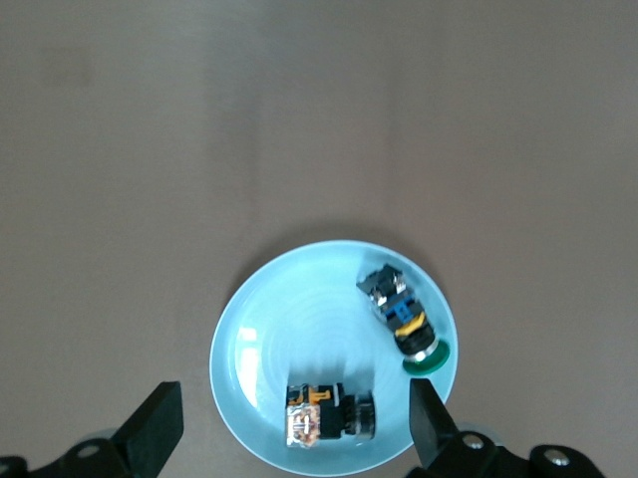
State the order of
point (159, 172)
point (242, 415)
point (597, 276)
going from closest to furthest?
1. point (159, 172)
2. point (242, 415)
3. point (597, 276)

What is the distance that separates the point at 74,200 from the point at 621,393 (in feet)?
1.541

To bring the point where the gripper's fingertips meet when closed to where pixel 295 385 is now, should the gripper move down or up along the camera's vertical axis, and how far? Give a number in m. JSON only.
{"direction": "down", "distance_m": 0.049}

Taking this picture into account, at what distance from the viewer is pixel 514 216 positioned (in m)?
0.302

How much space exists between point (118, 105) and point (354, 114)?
6.33 inches

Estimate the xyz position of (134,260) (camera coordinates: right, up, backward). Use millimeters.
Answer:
(-133, -12, -272)

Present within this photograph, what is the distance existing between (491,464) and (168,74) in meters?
0.275

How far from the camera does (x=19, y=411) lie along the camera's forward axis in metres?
0.278

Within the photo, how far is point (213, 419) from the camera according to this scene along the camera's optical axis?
0.977 ft

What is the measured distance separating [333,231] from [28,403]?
0.255m

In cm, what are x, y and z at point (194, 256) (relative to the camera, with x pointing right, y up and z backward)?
(-9.1, -0.9, -27.7)

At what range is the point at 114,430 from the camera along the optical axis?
0.288 metres

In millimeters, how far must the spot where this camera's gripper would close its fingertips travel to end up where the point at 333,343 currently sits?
137

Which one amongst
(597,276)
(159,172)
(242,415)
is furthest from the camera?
(597,276)

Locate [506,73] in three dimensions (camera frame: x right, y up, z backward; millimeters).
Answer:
(137, 127, -285)

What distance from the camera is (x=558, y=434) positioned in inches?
13.27

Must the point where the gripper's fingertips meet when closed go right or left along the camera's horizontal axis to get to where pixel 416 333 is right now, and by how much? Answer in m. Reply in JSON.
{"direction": "right", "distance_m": 0.077}

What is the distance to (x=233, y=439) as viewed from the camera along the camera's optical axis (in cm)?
30.2

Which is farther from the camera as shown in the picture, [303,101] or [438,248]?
[438,248]

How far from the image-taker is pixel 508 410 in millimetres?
328

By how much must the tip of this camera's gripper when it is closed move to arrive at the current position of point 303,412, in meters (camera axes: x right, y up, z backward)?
(-0.003, -0.060, -0.112)

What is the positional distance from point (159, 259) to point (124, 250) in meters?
0.025

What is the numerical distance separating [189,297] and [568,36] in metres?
0.341

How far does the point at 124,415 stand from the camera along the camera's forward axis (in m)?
0.288

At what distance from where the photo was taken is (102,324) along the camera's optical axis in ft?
0.906

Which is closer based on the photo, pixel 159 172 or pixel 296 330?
pixel 159 172
